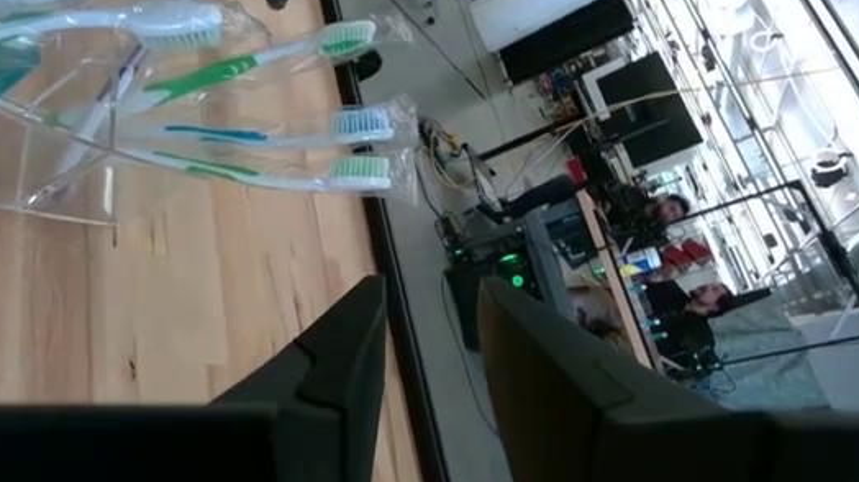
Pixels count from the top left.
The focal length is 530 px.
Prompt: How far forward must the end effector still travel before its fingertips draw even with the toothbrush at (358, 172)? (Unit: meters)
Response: Approximately 0.142 meters.

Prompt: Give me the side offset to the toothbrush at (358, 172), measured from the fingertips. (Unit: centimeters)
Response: About 2.2 centimeters to the left.

